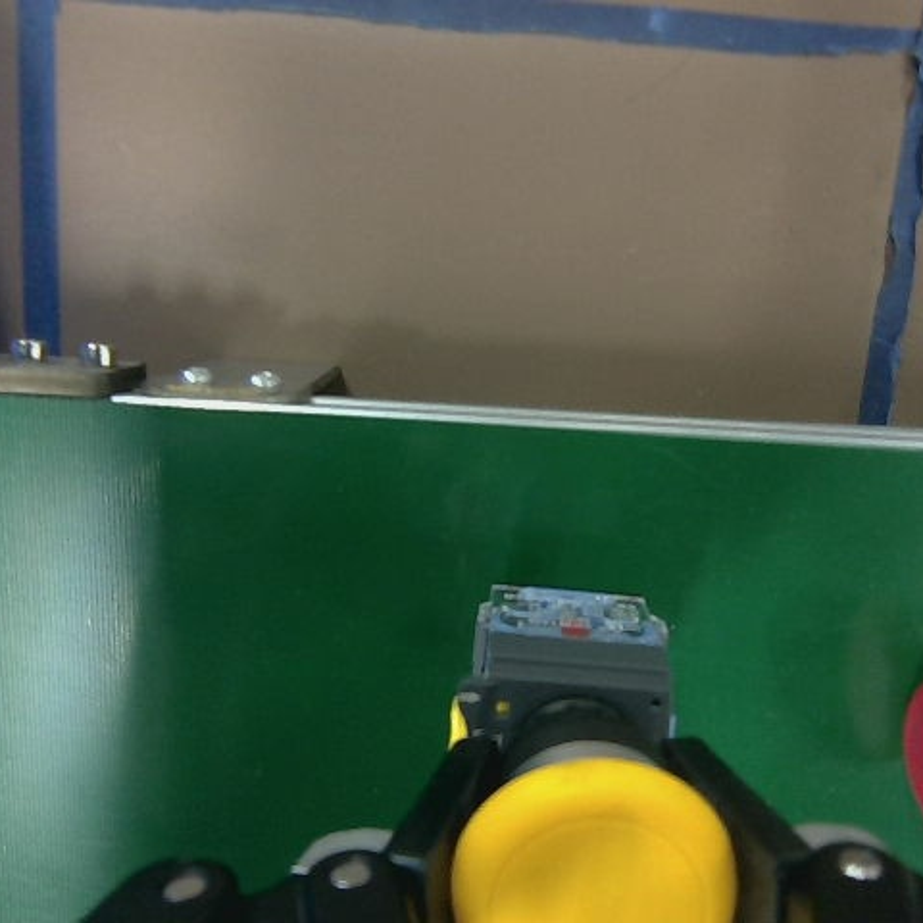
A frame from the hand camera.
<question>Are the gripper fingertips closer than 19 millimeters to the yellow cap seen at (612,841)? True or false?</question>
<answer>False.</answer>
